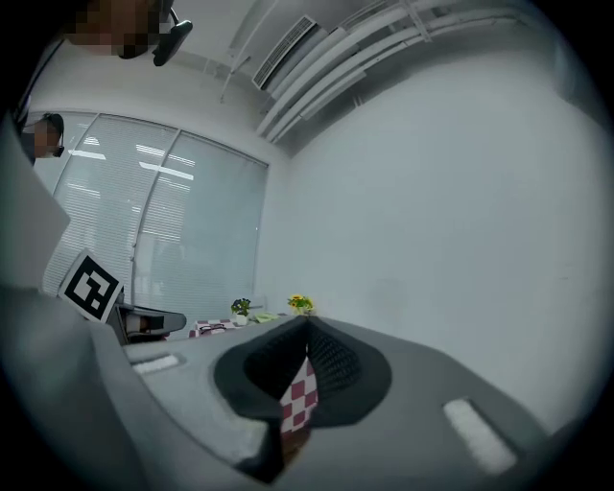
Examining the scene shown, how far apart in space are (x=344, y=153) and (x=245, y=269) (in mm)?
1377

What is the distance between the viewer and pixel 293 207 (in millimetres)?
1494

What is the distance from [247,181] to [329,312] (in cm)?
146.8

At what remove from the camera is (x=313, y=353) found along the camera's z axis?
0.309 feet

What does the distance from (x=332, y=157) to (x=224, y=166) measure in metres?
1.063

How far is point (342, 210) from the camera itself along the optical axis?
1017 mm

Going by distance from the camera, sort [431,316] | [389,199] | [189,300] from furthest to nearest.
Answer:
[189,300]
[389,199]
[431,316]

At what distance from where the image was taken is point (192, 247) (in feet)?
3.322

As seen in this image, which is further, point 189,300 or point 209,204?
point 209,204

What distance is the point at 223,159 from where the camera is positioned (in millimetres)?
1228

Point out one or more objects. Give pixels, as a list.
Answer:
- checkered cloth (299,398)

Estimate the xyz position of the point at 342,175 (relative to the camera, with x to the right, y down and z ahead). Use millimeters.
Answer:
(262, -565, 1072)

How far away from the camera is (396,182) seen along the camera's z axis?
745 mm

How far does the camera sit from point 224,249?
119.5 cm

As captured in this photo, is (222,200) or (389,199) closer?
(389,199)

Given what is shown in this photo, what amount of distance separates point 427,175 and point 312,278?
101.8 cm

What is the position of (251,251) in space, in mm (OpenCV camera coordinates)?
(-567, 58, 1380)

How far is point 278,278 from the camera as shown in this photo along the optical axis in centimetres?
145.5
